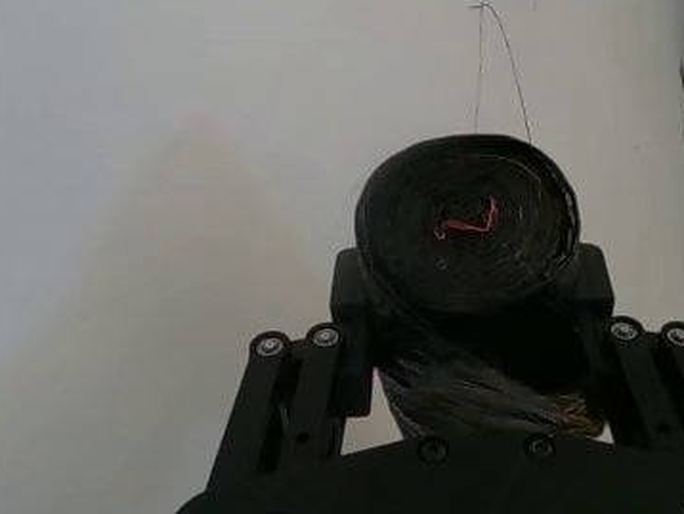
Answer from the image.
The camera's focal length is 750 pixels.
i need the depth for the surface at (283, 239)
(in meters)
about 0.236 m

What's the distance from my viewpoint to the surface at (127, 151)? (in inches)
about 7.3 in

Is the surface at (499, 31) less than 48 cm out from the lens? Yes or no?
yes

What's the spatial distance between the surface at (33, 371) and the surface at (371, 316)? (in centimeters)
about 7.0 cm

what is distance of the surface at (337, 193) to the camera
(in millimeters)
about 259 mm

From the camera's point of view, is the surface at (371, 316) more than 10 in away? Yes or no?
no

